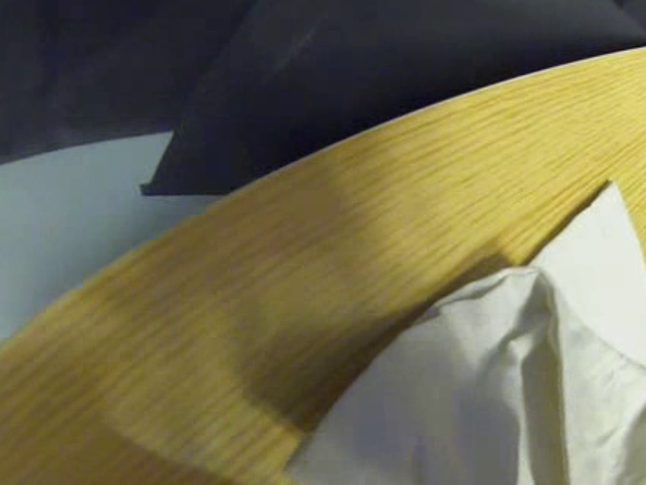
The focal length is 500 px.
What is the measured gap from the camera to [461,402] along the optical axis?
0.407ft

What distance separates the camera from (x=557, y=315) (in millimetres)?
141

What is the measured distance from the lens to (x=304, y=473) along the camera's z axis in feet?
0.355

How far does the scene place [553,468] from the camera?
125 mm

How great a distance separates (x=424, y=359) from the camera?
124 mm
